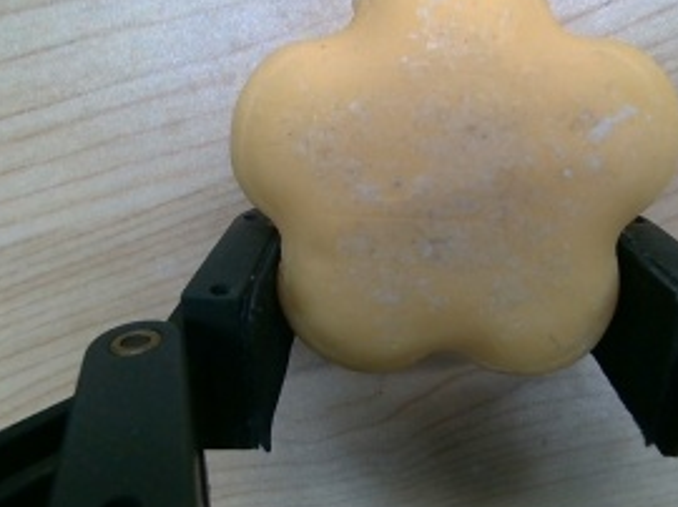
Query: Does the width of the orange flower-shaped soap exceed 100 millimetres?
Result: No
Query: Distance of the orange flower-shaped soap from the lens? In mm, please.
Result: 71
